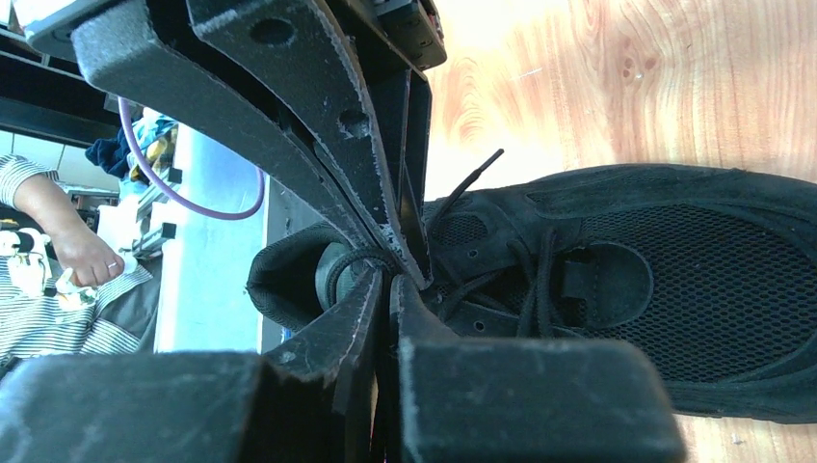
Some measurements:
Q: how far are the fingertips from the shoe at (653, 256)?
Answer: 3.4 inches
